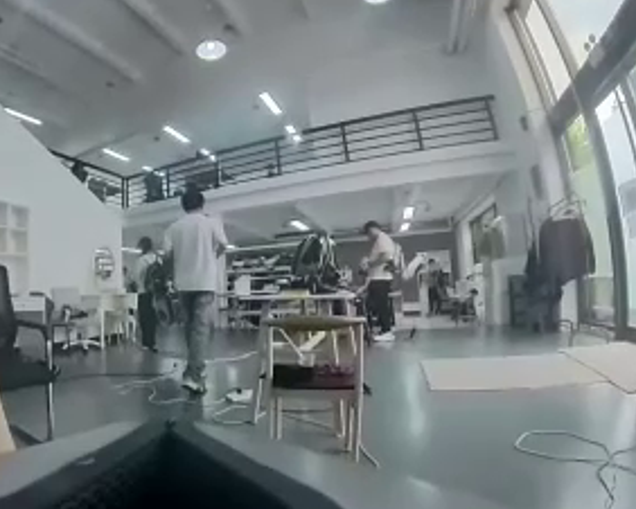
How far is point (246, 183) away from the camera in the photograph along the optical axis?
238.76 inches

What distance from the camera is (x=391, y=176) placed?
562.4 cm

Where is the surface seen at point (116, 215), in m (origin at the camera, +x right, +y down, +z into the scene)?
(-3.191, -0.669, 4.811)

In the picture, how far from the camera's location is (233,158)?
6.49 meters

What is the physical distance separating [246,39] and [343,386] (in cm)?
697.7

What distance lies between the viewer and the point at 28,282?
295.7 centimetres

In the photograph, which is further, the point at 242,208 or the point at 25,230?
the point at 242,208

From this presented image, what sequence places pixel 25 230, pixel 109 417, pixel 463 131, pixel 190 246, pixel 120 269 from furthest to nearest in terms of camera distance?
pixel 463 131
pixel 120 269
pixel 25 230
pixel 190 246
pixel 109 417

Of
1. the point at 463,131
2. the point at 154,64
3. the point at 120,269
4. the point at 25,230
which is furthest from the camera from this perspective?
the point at 154,64

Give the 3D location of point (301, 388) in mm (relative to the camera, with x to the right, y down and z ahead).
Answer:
(-44, 514, 1303)

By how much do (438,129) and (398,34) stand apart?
1.83 m

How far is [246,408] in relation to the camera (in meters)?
2.05

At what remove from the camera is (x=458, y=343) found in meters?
4.39

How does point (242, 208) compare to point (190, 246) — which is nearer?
point (190, 246)

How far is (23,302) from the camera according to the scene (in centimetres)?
275.3

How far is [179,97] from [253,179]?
110.64 inches

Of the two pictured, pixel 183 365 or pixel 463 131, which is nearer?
pixel 183 365

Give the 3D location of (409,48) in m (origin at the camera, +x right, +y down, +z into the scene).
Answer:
(1.763, -3.438, 5.686)

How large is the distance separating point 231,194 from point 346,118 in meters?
2.45

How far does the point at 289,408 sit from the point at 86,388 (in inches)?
63.26

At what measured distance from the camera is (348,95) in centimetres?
597.9

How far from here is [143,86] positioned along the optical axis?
6.60m

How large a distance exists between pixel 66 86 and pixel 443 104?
7.62 meters
